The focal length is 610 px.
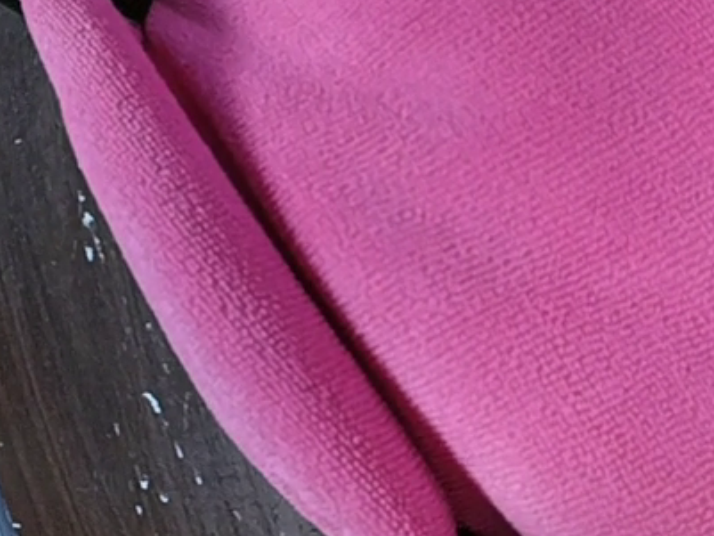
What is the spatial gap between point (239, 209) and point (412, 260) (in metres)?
0.026

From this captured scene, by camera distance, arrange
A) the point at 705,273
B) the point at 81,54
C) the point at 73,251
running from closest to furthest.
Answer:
1. the point at 705,273
2. the point at 81,54
3. the point at 73,251

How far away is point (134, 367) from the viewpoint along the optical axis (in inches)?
5.43

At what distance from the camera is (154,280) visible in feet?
0.273

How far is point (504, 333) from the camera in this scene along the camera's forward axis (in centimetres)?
7.4

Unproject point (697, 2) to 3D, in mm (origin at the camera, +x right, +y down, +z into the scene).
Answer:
(42, -33, 61)

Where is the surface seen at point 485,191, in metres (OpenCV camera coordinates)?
(0.017, -0.010, 0.076)

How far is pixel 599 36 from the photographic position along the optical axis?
0.068 metres

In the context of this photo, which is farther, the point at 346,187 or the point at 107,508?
the point at 107,508

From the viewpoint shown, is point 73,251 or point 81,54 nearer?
point 81,54

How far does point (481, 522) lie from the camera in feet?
0.259

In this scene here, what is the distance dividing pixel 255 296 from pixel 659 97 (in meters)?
0.058

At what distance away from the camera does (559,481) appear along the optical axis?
7.0 centimetres

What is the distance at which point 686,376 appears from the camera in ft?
0.212

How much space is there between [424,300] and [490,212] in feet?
0.047

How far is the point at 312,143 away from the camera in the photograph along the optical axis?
8.9cm

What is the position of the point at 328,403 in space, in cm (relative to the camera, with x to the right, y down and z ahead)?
(-0.4, 1.8, 7.7)

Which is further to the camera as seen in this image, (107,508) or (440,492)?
(107,508)

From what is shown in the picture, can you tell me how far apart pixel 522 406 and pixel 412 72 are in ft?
0.155

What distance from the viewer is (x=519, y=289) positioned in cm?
7.4

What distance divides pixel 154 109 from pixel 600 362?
72 mm

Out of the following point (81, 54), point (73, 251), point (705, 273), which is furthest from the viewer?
point (73, 251)
